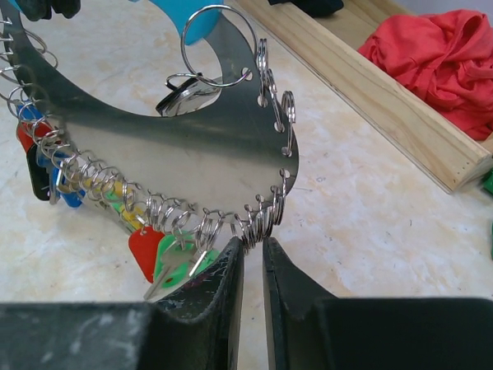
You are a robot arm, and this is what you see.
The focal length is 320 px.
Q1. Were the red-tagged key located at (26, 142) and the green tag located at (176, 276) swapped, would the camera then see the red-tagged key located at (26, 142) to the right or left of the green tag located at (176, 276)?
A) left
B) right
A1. B

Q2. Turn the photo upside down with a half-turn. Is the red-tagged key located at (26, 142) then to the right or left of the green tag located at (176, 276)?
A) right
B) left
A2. A

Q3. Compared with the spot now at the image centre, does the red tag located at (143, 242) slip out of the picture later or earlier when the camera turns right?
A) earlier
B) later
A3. A

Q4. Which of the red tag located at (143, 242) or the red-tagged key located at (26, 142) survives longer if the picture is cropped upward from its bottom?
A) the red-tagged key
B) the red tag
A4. A

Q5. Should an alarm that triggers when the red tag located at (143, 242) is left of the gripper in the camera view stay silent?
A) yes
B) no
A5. B

